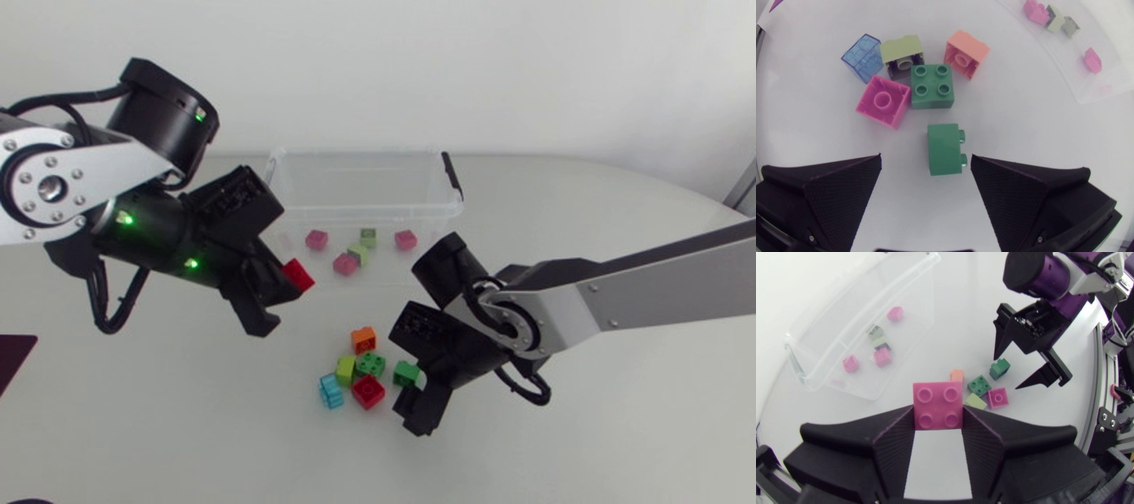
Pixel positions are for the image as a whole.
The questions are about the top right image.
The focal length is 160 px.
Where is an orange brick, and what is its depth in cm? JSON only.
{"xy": [966, 54], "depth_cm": 11.1}
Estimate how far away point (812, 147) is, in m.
0.12
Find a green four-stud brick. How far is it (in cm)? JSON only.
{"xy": [932, 86], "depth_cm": 11.6}
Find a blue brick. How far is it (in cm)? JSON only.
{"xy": [862, 56], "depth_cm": 11.3}
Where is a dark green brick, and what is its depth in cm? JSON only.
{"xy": [945, 149], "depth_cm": 9.6}
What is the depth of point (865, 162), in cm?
8.0
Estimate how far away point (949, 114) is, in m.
0.13
